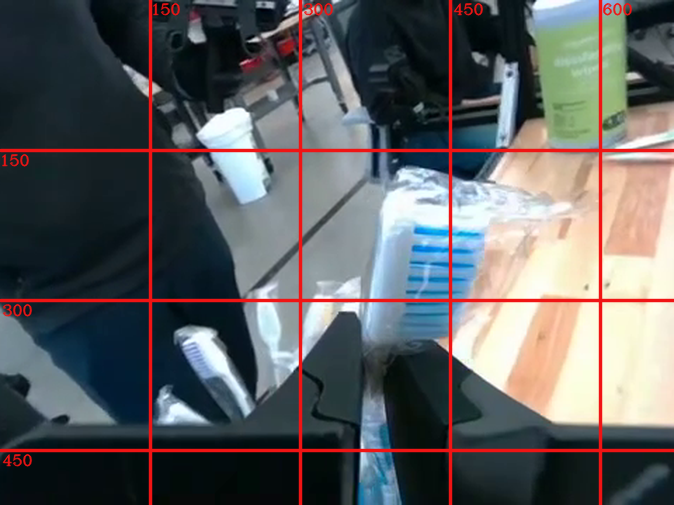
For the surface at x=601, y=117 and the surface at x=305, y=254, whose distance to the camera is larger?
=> the surface at x=305, y=254
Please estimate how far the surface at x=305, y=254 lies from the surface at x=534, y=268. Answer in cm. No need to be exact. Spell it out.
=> two hundred seven centimetres
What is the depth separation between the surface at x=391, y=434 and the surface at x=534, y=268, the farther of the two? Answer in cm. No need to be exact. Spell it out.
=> forty-three centimetres
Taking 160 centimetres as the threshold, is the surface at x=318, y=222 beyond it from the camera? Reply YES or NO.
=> YES
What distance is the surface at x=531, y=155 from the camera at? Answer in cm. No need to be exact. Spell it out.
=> seventy-three centimetres
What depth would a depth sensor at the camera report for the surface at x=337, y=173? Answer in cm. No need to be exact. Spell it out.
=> three hundred thirty-six centimetres
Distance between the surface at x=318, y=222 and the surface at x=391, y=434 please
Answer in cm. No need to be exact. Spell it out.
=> two hundred seventy-three centimetres
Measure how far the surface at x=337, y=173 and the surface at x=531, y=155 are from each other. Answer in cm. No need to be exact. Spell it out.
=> two hundred sixty-eight centimetres
